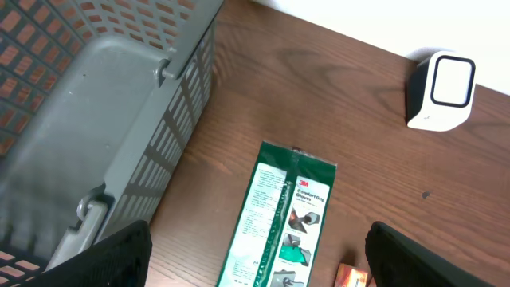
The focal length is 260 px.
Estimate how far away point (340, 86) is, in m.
0.503
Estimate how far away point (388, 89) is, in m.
0.512
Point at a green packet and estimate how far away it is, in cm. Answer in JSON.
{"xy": [272, 253], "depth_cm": 40.3}
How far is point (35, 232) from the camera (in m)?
0.372
